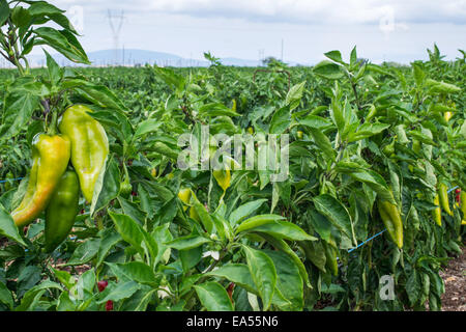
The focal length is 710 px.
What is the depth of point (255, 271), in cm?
92.5
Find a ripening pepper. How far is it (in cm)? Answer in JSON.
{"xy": [85, 145], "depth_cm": 101.8}
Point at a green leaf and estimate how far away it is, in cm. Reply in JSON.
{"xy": [285, 231], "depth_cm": 97.3}
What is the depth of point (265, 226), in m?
0.98
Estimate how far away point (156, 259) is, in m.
0.96
